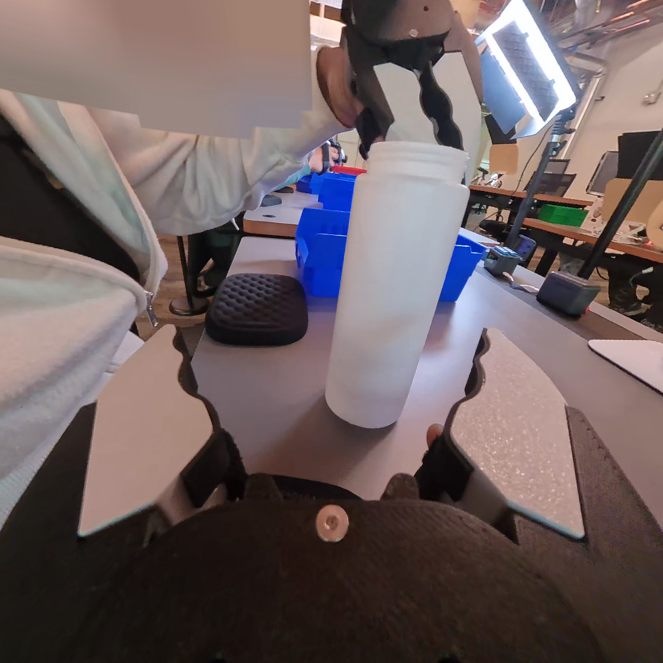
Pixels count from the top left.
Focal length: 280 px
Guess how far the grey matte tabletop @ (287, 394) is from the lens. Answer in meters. ~0.261 m
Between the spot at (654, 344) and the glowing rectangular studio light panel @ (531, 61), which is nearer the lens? the spot at (654, 344)
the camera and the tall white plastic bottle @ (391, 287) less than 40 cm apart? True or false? true
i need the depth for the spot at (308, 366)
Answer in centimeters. ~30.0 cm
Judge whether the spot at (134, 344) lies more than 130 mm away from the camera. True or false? true
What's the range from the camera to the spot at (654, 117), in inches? ~141.1 in
